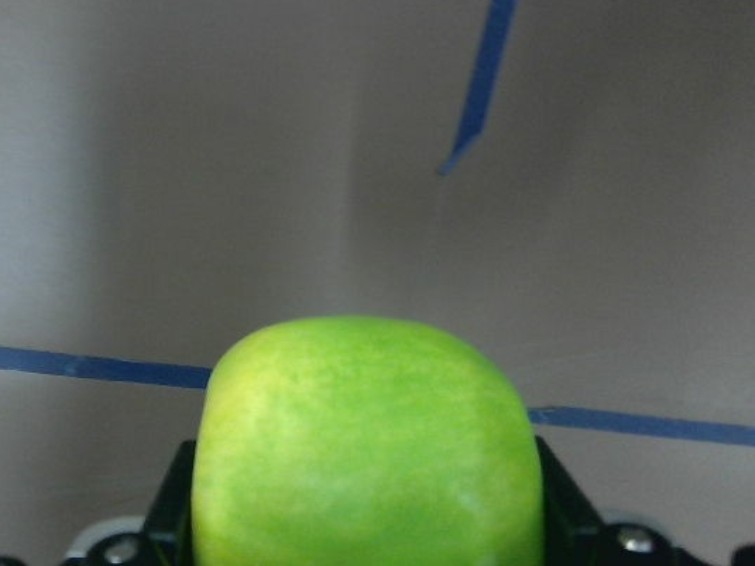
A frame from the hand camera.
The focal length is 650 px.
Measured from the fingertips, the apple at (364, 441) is 2.2 centimeters away.
